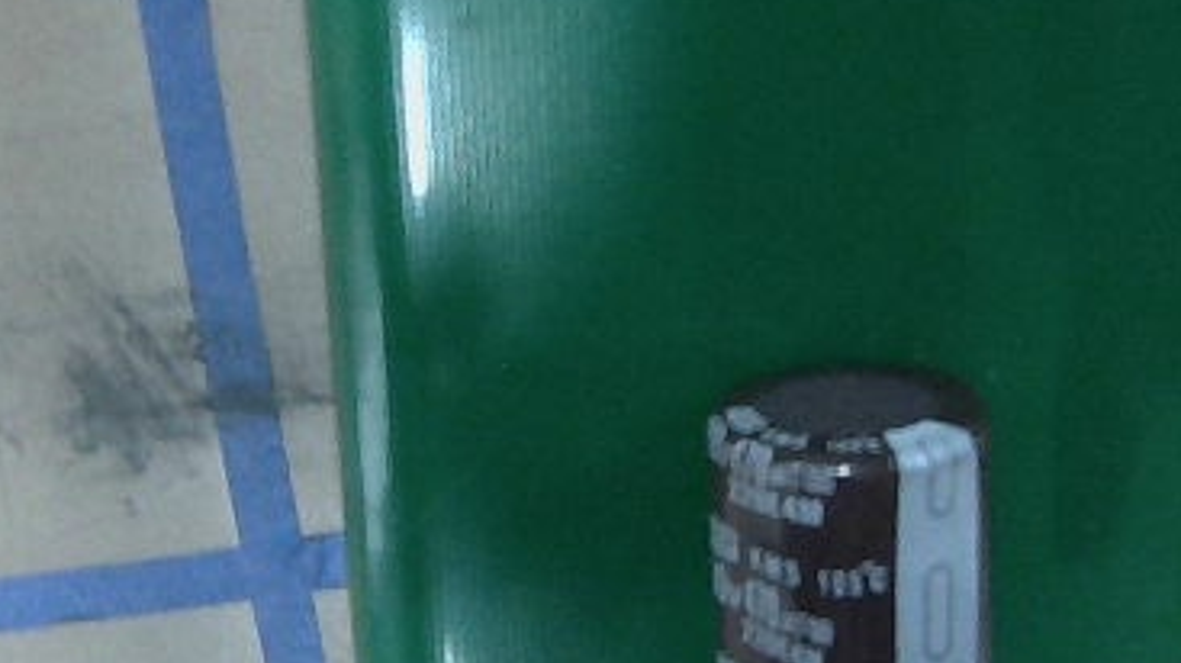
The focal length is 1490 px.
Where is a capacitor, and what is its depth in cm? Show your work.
Position in the image: (851, 522)
Edge pixels: (722, 637), (986, 637)
Apparent size = 986 - 722 = 264 px
Physical size ≈ 3.1 cm
Depth = focal length * physical size / apparent size = 1490 * 3.1 / 264 = 17.5 cm
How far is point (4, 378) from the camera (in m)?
0.240
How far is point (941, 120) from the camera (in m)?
0.166
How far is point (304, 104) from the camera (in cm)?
23.2
